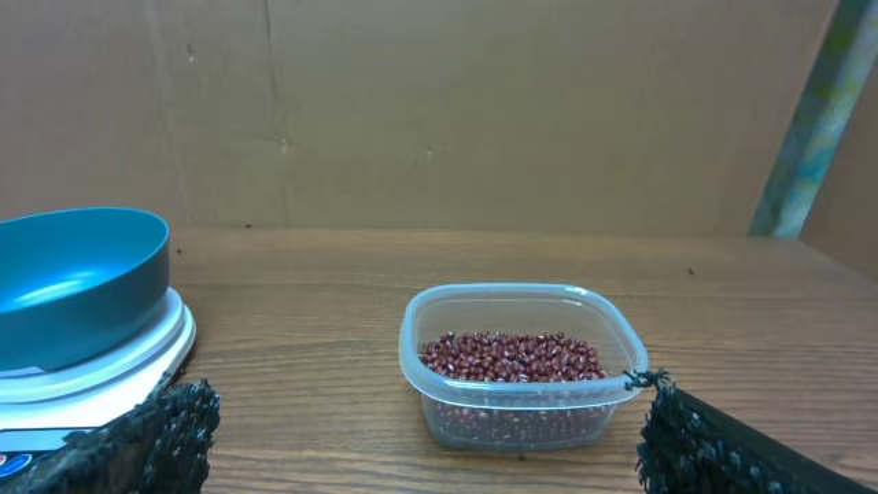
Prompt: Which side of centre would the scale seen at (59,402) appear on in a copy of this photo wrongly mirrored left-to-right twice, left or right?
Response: left

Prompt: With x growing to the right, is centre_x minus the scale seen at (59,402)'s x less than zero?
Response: no

